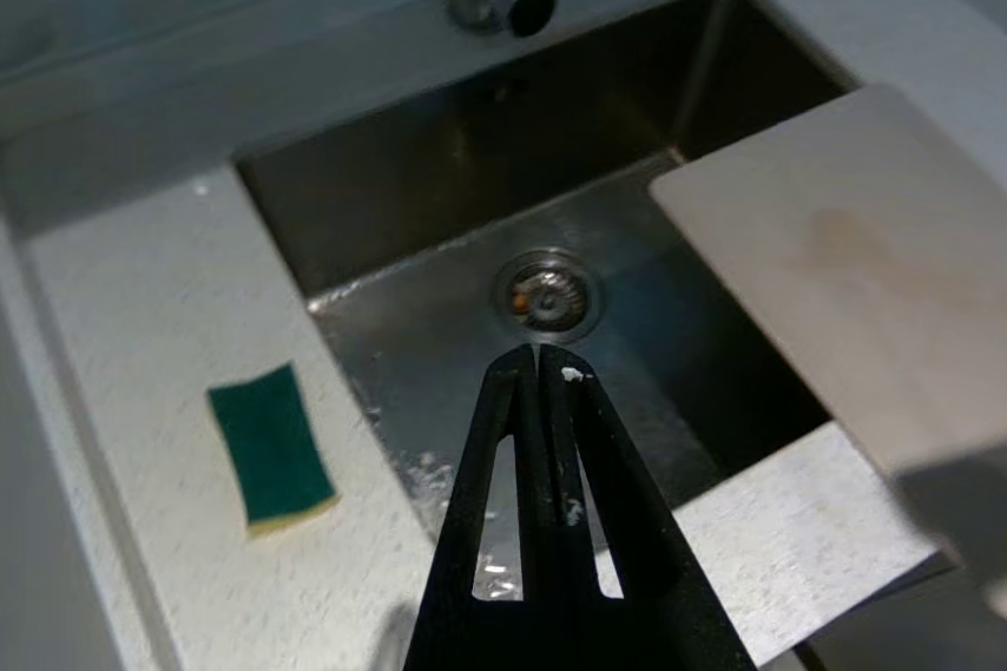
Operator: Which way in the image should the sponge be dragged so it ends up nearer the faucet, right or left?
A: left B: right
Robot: B
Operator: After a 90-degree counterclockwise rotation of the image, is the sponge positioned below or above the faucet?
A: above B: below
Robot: B
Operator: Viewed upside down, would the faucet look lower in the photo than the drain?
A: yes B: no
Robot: A
